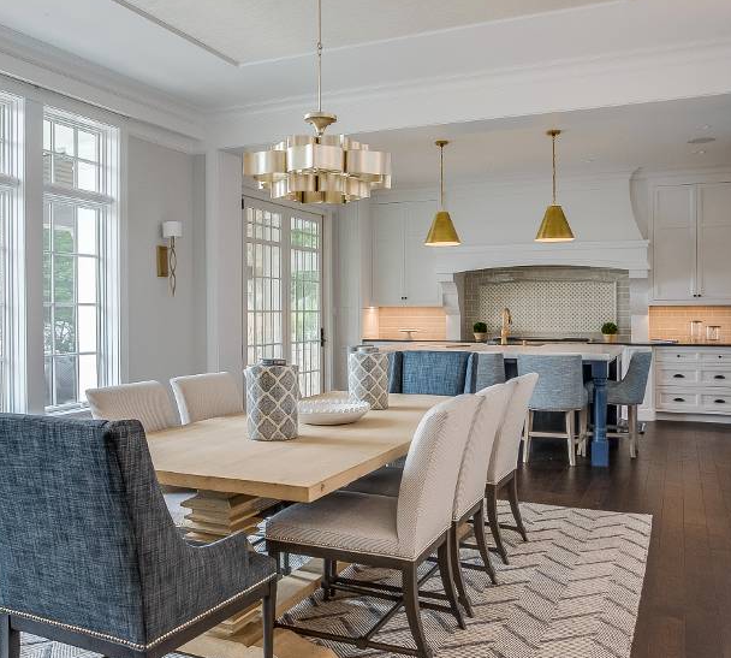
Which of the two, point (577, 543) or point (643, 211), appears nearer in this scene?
point (577, 543)

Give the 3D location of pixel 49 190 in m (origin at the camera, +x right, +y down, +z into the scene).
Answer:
(-1.94, -0.85, 4.77)

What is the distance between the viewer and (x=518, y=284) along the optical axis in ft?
31.2

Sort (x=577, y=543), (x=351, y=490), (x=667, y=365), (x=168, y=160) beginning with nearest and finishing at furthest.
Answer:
(x=351, y=490) → (x=577, y=543) → (x=168, y=160) → (x=667, y=365)

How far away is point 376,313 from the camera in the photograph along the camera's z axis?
382 inches

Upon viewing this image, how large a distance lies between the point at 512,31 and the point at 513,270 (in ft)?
16.9

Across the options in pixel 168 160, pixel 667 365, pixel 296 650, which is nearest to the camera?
pixel 296 650

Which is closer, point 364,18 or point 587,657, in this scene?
point 587,657

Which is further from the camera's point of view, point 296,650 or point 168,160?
point 168,160

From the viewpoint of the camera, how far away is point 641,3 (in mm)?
4126

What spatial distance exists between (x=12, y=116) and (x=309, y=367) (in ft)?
15.4

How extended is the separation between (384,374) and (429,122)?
225 centimetres

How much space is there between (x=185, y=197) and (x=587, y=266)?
15.3 ft

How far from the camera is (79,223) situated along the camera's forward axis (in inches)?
200

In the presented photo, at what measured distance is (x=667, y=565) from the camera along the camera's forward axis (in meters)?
3.65

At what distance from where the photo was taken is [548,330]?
937 centimetres

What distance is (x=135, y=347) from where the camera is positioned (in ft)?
17.8

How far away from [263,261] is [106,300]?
2.65 meters

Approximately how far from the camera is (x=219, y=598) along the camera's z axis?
196 cm

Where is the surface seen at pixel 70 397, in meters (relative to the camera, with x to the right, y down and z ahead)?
(-1.91, 0.44, 4.95)

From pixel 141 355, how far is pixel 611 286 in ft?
18.8

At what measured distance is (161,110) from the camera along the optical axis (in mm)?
5576

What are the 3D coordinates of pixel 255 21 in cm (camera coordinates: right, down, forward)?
(-59, -162, 422)
